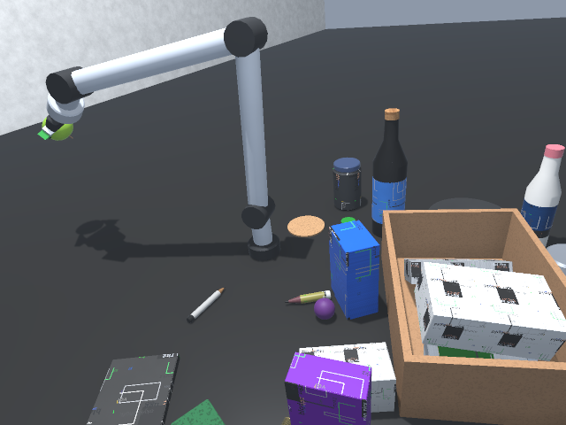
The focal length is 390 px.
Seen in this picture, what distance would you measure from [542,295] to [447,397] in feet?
0.629

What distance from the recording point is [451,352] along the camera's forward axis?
0.582 meters

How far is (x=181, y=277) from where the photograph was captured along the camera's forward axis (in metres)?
0.886

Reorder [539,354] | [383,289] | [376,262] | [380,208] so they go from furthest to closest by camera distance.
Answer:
[380,208], [383,289], [376,262], [539,354]

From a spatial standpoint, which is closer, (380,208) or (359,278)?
(359,278)

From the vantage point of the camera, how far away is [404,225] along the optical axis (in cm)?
81.6

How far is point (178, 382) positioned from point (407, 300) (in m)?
0.442

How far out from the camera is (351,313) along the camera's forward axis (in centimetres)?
71.8

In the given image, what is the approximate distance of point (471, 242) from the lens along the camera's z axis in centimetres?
81.4

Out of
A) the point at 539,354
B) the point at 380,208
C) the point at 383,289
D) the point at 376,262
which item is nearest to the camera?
the point at 539,354

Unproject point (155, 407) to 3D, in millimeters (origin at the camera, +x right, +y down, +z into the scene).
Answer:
(-197, 301, 596)

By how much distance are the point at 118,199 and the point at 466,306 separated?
1103mm

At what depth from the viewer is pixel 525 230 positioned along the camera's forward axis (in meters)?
0.709

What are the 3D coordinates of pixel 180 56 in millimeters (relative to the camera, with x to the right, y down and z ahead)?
(-183, -280, 695)

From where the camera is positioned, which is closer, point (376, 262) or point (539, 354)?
point (539, 354)

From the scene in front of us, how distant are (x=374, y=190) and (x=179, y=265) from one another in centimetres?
49.2

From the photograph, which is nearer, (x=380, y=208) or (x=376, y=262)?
(x=376, y=262)

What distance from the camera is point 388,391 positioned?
542mm

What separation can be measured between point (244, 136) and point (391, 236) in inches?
13.61

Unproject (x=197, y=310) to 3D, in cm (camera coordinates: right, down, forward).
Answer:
(-17.0, 19.5, 77.1)

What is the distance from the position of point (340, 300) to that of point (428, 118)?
3.880 feet

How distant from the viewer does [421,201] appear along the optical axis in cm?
106.5

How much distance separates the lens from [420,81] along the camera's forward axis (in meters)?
2.182
